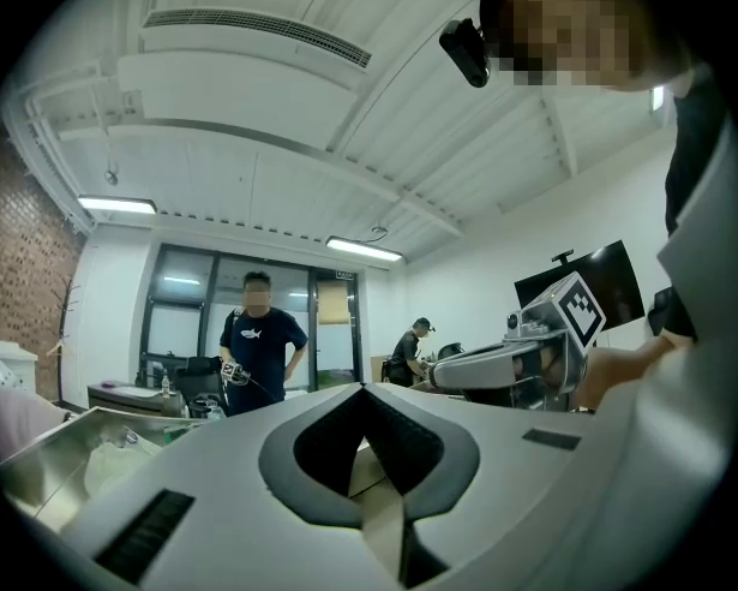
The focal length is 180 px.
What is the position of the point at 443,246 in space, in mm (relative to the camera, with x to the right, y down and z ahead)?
(1390, -909, 3182)

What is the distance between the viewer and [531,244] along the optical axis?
198.2 centimetres

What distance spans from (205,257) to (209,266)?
160 mm

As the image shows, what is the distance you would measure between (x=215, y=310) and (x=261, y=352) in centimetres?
194.9

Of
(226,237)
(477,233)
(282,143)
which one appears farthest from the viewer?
(477,233)

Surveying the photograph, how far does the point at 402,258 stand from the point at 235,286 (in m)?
3.302

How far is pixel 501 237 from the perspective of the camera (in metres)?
2.335

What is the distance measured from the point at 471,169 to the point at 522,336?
2479 millimetres

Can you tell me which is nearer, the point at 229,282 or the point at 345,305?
the point at 229,282

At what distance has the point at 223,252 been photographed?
243.4 centimetres

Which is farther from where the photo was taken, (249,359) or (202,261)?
(202,261)

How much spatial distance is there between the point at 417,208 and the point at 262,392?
2.509 meters

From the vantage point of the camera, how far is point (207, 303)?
212.0cm

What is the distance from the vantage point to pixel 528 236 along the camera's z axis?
78.98 inches

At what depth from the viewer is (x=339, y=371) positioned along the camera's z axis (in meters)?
3.203

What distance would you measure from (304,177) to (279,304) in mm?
2001

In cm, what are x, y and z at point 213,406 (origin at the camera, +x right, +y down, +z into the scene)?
(-130.0, 93.3, 108.4)

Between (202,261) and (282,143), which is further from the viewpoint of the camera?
(202,261)

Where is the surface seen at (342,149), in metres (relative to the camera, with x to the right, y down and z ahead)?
(-0.261, -1.463, 1.510)

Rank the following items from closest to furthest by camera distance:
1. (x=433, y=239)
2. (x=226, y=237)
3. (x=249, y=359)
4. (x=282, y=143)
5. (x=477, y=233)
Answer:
(x=249, y=359)
(x=282, y=143)
(x=226, y=237)
(x=477, y=233)
(x=433, y=239)

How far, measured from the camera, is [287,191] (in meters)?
1.913

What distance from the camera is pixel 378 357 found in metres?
3.500

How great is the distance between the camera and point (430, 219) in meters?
2.431
